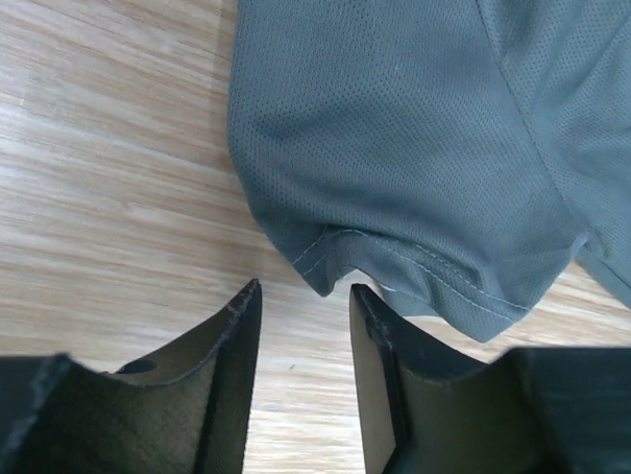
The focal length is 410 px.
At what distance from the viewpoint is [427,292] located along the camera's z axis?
0.513 ft

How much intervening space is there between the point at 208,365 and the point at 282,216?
66mm

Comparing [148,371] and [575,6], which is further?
[575,6]

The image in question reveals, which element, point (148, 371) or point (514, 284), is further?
point (514, 284)

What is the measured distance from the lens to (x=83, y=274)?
0.132 metres

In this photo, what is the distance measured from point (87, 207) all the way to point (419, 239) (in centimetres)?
10.8

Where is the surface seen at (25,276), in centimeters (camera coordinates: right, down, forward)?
(-9.1, 1.2, 12.7)

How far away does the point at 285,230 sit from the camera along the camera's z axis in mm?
139

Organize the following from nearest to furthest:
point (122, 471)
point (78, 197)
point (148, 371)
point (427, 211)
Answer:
1. point (122, 471)
2. point (148, 371)
3. point (78, 197)
4. point (427, 211)

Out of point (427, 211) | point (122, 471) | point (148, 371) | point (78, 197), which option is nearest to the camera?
point (122, 471)

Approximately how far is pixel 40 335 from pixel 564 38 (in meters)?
0.203

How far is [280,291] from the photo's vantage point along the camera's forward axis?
6.07 inches

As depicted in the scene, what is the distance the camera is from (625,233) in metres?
0.188

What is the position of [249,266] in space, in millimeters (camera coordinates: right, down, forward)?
(-24, 11, 147)

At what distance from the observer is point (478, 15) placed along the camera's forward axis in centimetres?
13.1

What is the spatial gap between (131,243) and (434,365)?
0.102 metres

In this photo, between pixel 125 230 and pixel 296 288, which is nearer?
pixel 125 230

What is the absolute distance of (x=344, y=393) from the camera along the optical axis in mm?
183

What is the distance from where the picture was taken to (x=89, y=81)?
0.113 meters

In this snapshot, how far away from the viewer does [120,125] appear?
0.119 metres

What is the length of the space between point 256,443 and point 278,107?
143mm

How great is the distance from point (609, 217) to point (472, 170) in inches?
3.25

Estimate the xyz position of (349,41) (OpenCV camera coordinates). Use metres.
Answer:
(0.010, -0.057, 0.120)
